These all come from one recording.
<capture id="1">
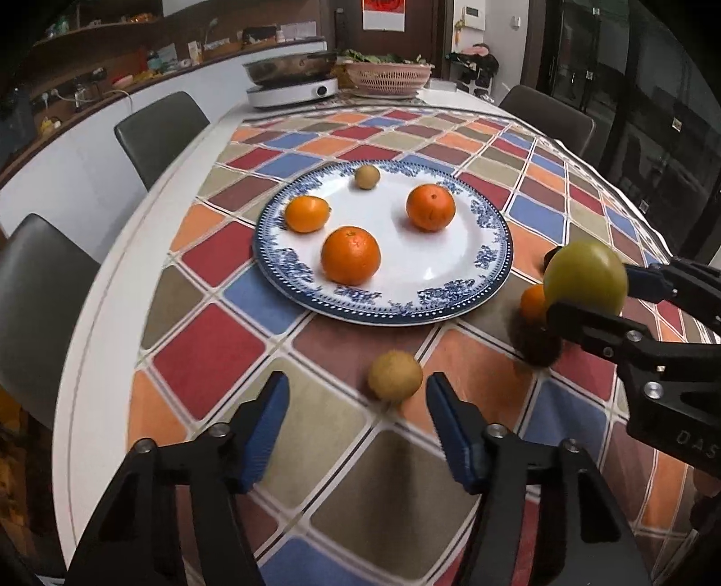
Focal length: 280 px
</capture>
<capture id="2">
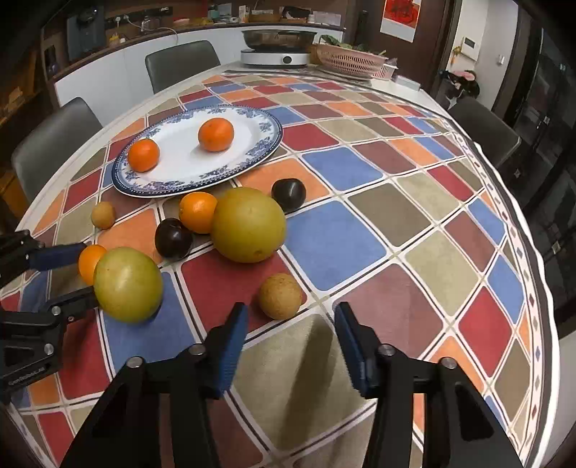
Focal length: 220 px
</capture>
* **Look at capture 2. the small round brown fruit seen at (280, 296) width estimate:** 2.6 cm
